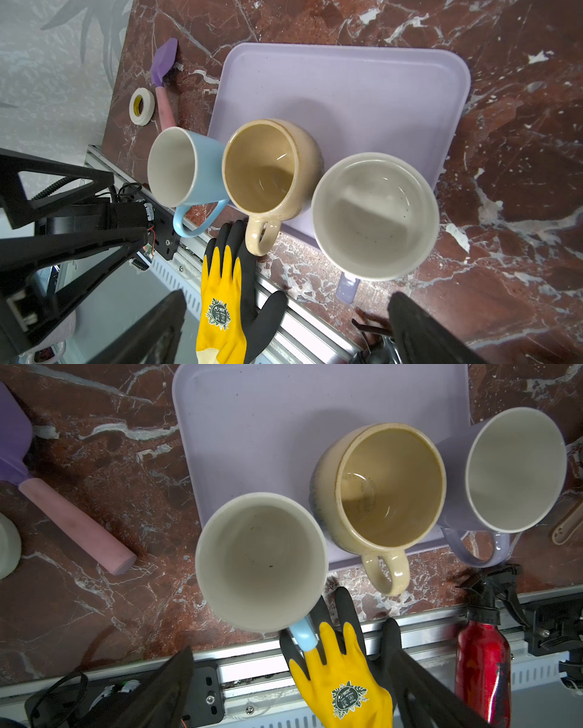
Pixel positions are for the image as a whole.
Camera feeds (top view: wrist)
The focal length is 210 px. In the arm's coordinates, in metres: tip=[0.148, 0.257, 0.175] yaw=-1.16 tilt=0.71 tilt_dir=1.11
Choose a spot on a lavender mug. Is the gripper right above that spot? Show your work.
Lavender mug: at (375, 217)
Going straight down, the gripper lands at: (328, 256)
Gap right in the picture: about 0.029 m
Gap up in the picture: about 0.022 m
Picture right, in the arm's axes = (cos(yaw), sin(yaw)) = (cos(-1.16), sin(-1.16)) = (0.399, -0.917)
Picture up, in the arm's axes = (-sin(yaw), cos(yaw)) = (0.917, 0.399)
Move = gap right * picture right + gap up * picture up = 0.029 * (0.399, -0.917) + 0.022 * (0.917, 0.399) = (0.032, -0.018) m
Goal = tip + move = (0.148, 0.257) + (0.032, -0.018) = (0.180, 0.239) m
Length of the move = sqrt(0.032^2 + (-0.018)^2) = 0.037 m
Lined up (within 0.02 m)? 0.037 >= 0.02, so no
